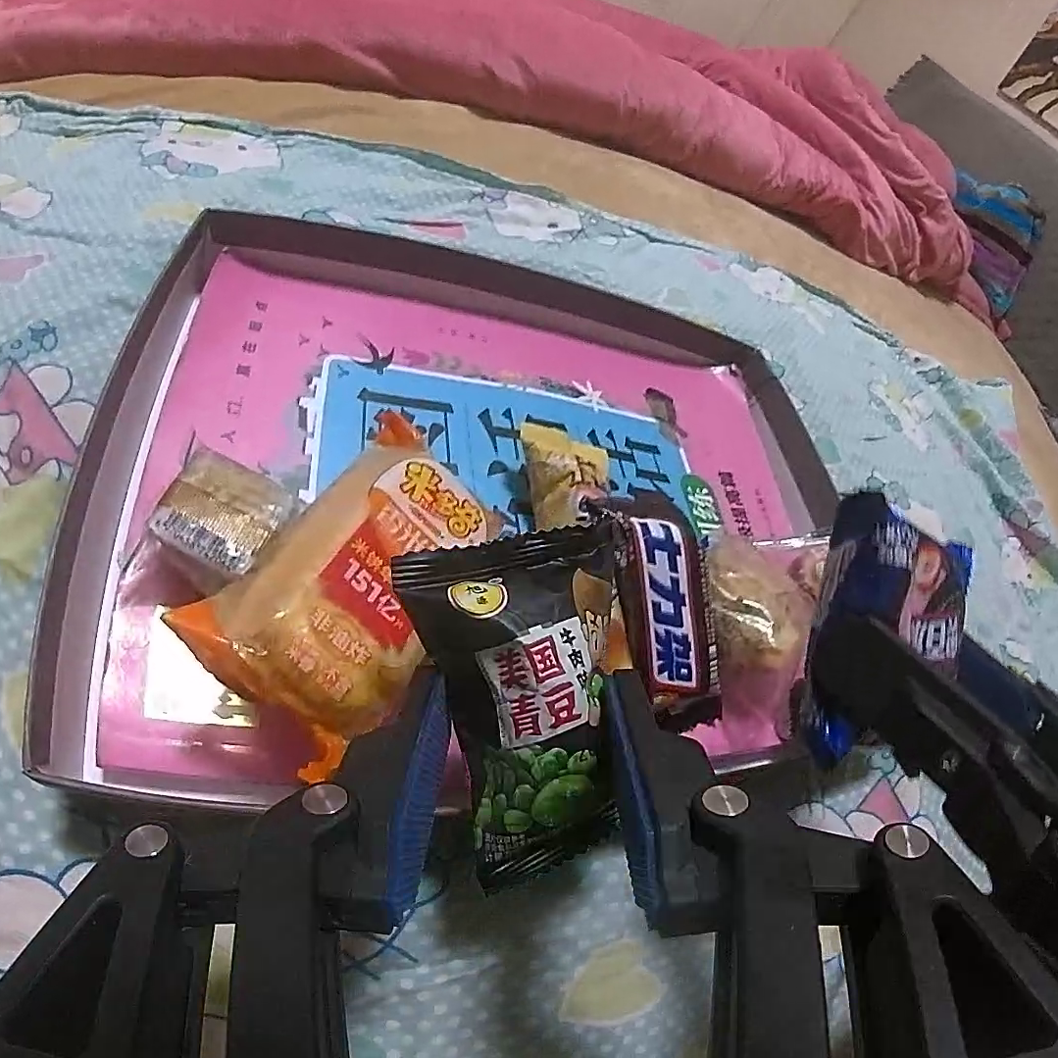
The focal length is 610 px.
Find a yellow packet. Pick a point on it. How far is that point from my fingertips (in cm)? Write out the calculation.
Where the fingertips would meet: pixel (531, 686), depth ≈ 13.1 cm
Yellow packet: pixel (560, 472), depth ≈ 20.7 cm
Ahead = object depth - fingertip depth = 20.7 - 13.1 = 7.6 cm
Right of the fingertips ≈ 1.0 cm
Down from the fingertips ≈ -5.4 cm
Total distance = √(ahead² + right² + down²) = √(7.6² + 1.0² + (-5.4)²) = 9.4 cm
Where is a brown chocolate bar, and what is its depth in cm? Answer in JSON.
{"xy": [668, 614], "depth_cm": 18.5}
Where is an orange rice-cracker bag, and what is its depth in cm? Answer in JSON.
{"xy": [339, 604], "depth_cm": 12.9}
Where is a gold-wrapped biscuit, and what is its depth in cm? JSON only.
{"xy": [222, 516], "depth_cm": 14.4}
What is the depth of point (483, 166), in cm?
38.9
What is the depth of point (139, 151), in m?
0.26
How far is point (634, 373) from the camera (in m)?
0.31
